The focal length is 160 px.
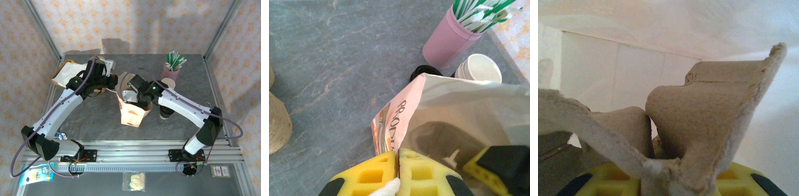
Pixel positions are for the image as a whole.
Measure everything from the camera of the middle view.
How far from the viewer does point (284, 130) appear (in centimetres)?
25.4

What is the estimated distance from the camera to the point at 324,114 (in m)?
0.351

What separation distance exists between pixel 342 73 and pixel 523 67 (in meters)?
0.688

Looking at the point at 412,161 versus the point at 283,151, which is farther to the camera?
the point at 283,151

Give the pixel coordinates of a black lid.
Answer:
(418,71)

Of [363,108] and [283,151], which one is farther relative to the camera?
[363,108]

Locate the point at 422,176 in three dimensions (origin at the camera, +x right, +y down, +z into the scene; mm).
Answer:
(11, 35, 72)

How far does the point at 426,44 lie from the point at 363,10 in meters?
0.224

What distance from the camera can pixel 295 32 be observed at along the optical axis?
0.400 metres

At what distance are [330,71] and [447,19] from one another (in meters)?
0.311

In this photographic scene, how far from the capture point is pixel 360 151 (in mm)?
347

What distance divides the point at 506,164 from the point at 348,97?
0.327 metres

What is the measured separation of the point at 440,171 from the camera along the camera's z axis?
0.066 m

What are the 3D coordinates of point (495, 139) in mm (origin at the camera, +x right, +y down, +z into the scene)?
(126, 53, 204)

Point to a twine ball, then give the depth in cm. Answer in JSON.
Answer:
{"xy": [277, 122], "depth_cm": 22.1}

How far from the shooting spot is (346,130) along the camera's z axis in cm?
35.3

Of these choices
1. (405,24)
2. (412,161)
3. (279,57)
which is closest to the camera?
(412,161)

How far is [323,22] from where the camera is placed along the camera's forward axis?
43.6 cm

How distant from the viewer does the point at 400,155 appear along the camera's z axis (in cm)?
8.1
